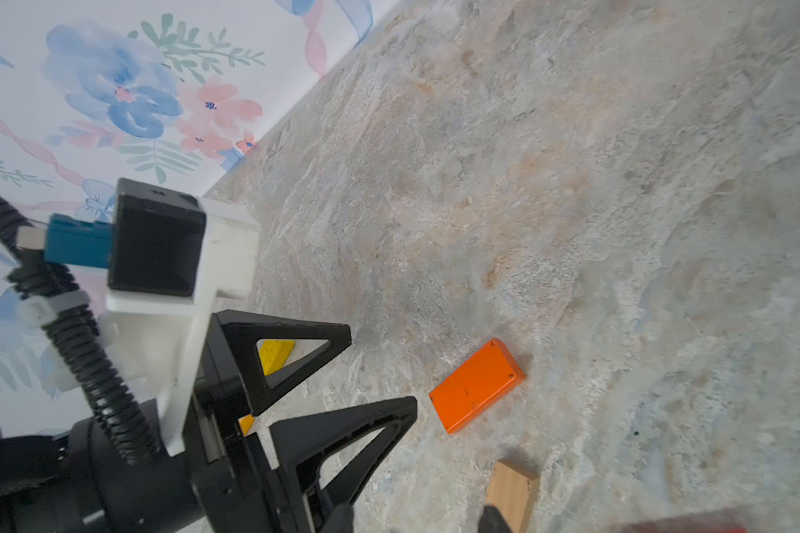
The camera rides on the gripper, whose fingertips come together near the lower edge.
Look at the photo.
| TCP to the orange block at (489, 372) along tool axis | 13.7cm |
| the orange block at (489, 372) lateral displacement relative to the gripper | right by 4.3cm |
